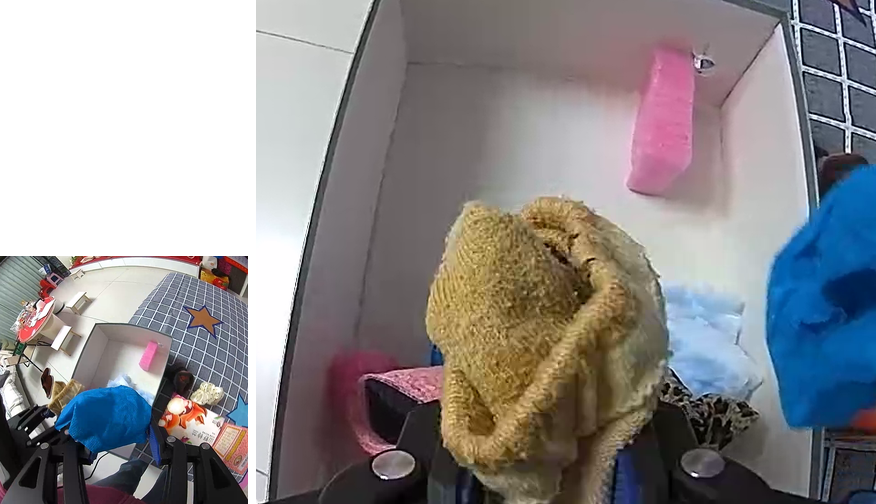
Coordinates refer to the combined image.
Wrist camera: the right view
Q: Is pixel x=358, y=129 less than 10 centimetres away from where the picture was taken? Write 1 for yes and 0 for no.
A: 0
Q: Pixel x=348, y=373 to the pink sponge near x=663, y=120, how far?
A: 20.0 centimetres
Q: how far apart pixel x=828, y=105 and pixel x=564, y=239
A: 34.9 centimetres
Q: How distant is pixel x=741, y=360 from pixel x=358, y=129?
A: 20.9 centimetres
